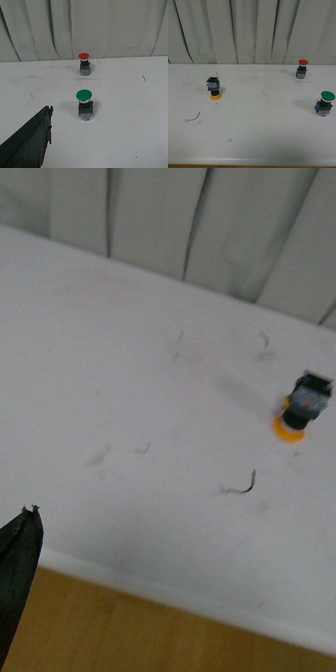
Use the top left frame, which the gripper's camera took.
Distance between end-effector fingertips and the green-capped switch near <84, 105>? The green-capped switch near <84, 105> is 33.7 cm away.
